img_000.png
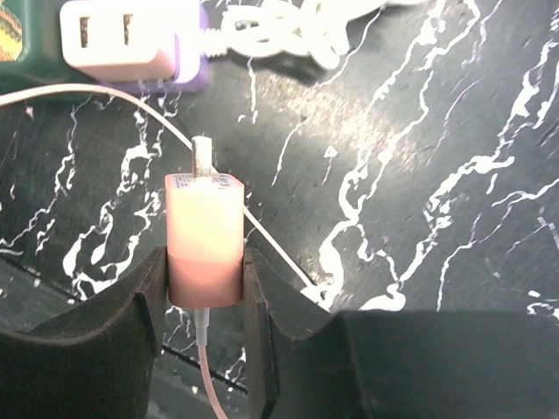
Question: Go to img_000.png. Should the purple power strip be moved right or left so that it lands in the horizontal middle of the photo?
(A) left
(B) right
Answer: (B) right

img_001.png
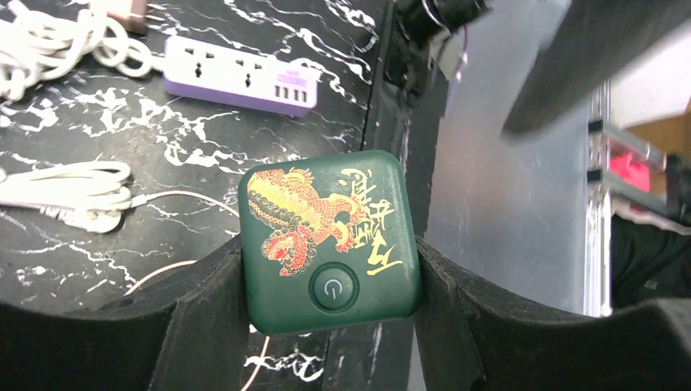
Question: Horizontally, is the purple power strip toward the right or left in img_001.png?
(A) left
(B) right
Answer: (A) left

